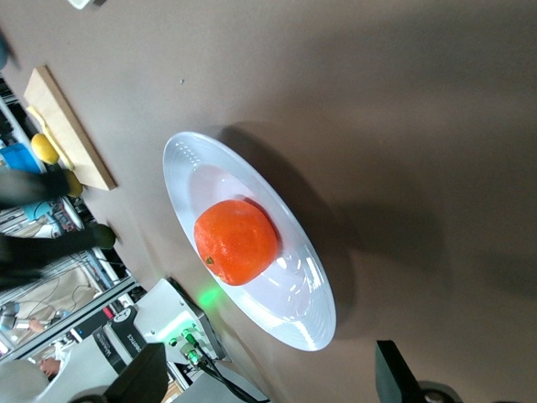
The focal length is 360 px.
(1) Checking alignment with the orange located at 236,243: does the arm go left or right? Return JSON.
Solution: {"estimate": "left"}
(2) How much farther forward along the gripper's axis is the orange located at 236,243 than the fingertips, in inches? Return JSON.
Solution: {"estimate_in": 4.6}
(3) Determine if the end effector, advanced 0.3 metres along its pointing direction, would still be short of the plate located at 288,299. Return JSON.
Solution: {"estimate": false}
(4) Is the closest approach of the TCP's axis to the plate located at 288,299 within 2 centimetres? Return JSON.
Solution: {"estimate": false}
